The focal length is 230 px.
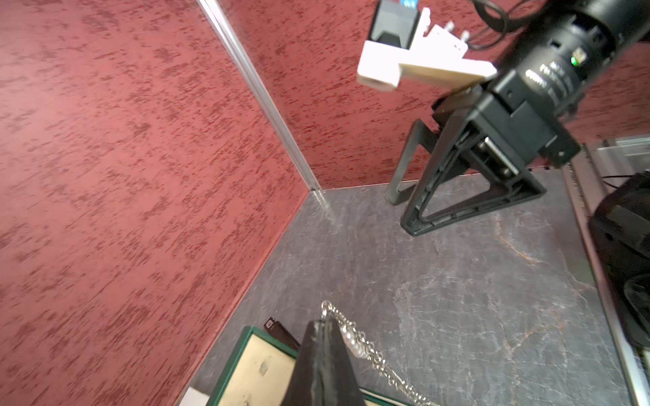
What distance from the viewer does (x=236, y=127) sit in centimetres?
71.0

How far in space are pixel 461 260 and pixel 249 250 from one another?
577mm

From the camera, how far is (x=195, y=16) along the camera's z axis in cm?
62.5

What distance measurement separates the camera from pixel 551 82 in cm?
13.8

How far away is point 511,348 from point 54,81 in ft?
2.817

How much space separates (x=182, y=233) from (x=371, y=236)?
0.482 metres

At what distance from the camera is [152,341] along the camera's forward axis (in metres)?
0.513

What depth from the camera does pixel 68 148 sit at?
1.379 feet

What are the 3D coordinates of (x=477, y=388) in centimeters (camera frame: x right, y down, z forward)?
(21.4, 24.2, 31.5)

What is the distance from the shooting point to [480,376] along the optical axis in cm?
32.1

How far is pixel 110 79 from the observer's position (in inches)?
18.64

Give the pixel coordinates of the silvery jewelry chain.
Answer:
(354, 342)

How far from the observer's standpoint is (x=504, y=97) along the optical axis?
126 millimetres

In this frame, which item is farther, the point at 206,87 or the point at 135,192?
the point at 206,87

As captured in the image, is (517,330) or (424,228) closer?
(424,228)

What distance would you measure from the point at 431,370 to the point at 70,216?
673 millimetres

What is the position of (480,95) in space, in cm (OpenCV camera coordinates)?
(9.1, -5.7, 13.1)

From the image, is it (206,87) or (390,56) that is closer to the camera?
(390,56)
